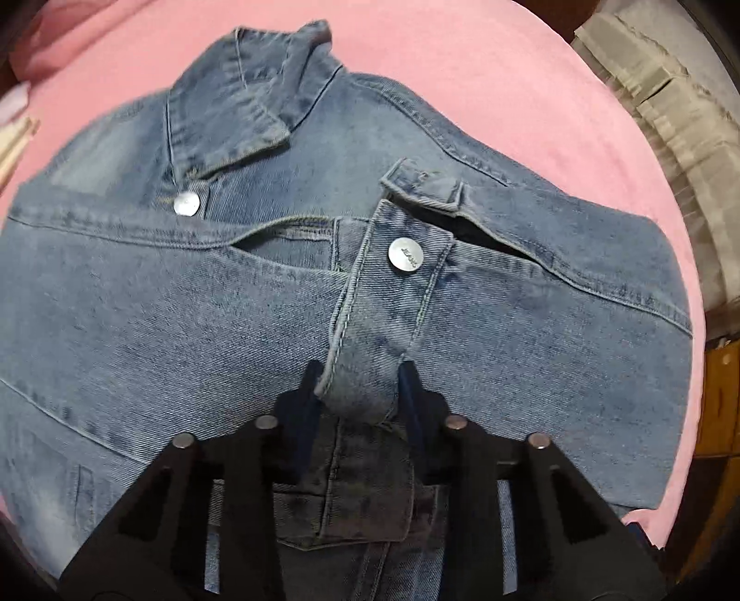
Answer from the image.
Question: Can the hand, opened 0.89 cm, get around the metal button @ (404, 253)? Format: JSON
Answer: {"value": false}

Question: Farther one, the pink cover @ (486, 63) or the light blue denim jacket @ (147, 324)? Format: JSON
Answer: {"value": "pink cover"}

